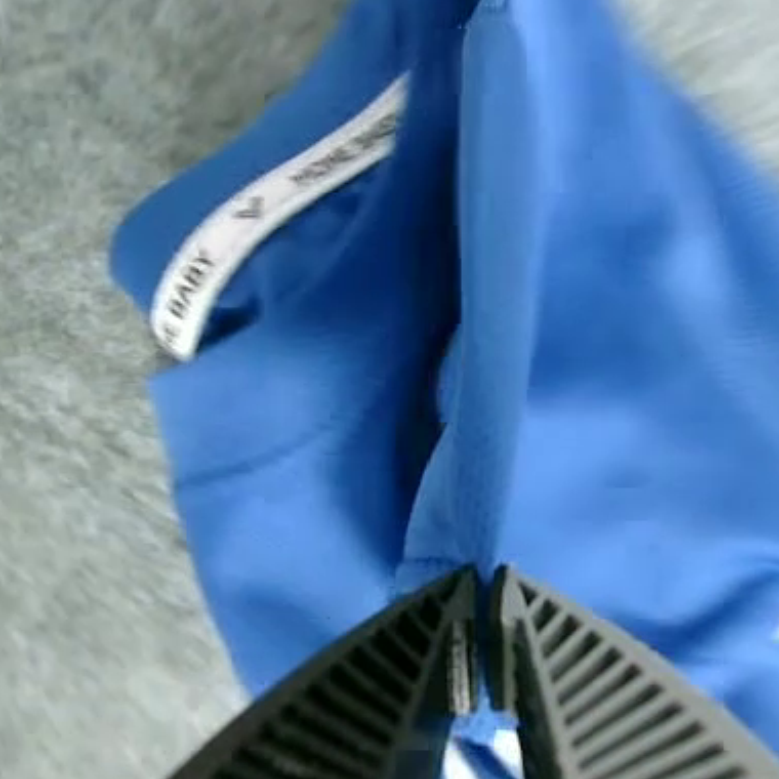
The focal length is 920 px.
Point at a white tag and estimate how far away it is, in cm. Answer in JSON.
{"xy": [214, 251], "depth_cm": 17.5}
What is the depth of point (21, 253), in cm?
18.3
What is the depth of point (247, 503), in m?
0.183
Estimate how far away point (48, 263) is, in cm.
18.4
